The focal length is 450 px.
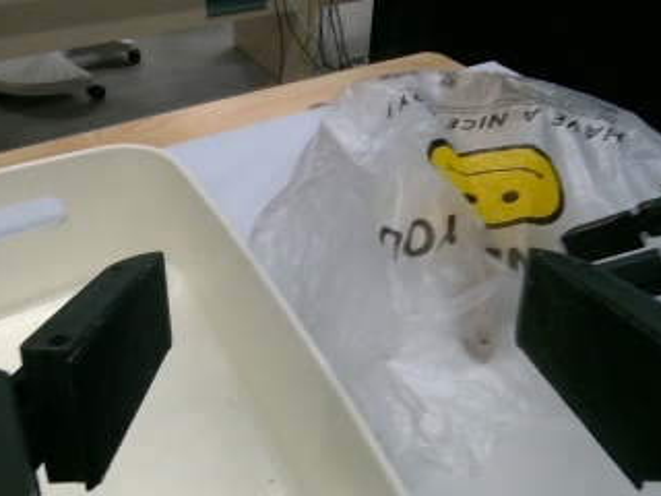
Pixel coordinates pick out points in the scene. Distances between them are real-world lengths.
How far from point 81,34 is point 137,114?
1.245ft

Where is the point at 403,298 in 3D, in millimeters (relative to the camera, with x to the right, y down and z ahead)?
(49, 34, 308)

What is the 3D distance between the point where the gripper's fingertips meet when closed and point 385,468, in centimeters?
6.6

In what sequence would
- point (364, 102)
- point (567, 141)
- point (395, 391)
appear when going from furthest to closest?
point (364, 102)
point (567, 141)
point (395, 391)

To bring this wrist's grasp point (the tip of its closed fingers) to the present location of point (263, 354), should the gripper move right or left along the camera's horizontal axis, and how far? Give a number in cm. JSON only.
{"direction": "left", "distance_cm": 3.2}

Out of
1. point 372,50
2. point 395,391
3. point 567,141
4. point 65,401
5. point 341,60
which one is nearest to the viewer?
point 65,401

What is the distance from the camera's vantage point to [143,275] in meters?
0.084

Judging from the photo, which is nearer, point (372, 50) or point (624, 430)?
point (624, 430)

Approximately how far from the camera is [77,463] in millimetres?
65

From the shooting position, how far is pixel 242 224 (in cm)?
34.4

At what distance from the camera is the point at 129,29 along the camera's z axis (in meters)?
1.258

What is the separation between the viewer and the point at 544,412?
0.259 metres

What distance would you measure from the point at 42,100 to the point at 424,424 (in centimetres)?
182.6

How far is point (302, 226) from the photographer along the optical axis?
348 mm

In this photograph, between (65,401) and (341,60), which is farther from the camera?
(341,60)

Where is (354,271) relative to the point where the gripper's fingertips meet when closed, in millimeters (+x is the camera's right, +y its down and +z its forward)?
(16, 9, 208)

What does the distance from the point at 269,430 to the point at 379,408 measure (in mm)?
63

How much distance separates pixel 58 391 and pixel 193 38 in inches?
90.63

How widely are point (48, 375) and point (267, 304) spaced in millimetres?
127

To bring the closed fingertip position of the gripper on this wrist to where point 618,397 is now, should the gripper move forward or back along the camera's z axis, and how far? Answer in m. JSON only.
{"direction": "back", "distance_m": 0.037}

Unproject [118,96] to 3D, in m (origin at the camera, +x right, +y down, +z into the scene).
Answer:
(-0.798, -0.573, 1.626)

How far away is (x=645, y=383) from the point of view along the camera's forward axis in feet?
0.236

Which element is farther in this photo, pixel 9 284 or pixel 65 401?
pixel 9 284

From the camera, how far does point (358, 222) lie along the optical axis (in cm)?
35.7

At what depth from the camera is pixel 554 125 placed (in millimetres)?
389

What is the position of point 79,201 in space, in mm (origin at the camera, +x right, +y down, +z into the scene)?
(-144, -27, 246)

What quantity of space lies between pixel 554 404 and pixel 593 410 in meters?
0.207
